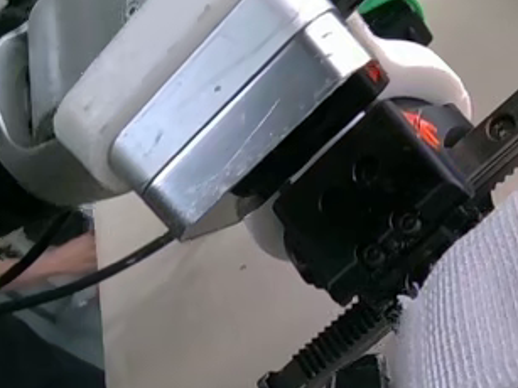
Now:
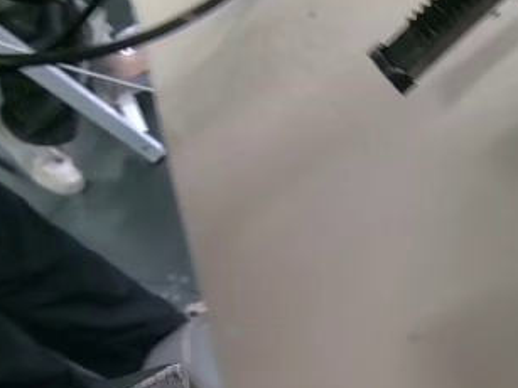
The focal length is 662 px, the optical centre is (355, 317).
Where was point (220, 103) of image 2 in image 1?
[157, 347]
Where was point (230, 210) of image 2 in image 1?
out of view
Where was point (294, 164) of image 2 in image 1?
out of view
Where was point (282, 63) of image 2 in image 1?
[214, 313]
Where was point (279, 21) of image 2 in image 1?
[214, 266]
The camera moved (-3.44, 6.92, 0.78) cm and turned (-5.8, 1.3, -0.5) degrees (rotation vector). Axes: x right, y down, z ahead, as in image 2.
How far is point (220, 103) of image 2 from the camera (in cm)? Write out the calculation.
In image 1: (157, 347)
Lens distortion: small
Without the rotation = (157, 347) rotated by (5.8, -1.3, 0.5) degrees = (140, 278)
Disparity in y = 278 - 103 = 175 px
Pixels from centre = 278 - 317 = -39 px
Depth = (focal length * move down - pixels from centre * move ahead) / disparity = (662 * 6.92 - (-39) * 0.78) / 175 = (4581.04 - (-30.42)) / 175 = 4611.46 / 175 = 26.4 cm
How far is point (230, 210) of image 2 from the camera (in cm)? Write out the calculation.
In image 1: out of view, so can't triangulate
Depth by eye: about 23.8 cm
